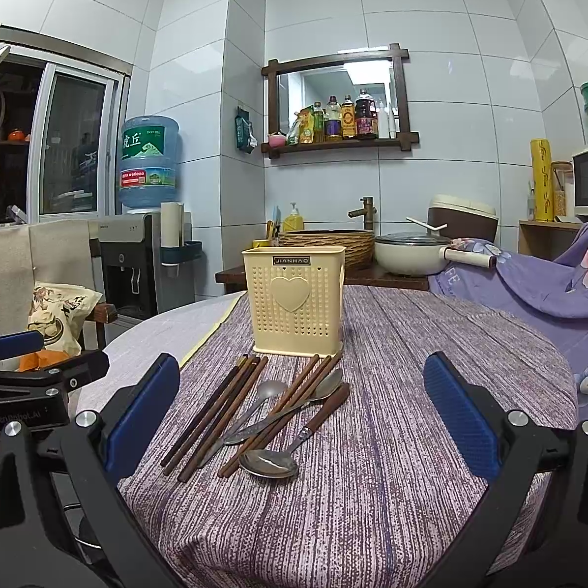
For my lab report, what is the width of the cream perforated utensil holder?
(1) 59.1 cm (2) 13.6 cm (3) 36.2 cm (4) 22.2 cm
2

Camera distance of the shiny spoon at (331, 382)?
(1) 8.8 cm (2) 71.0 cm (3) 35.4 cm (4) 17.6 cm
3

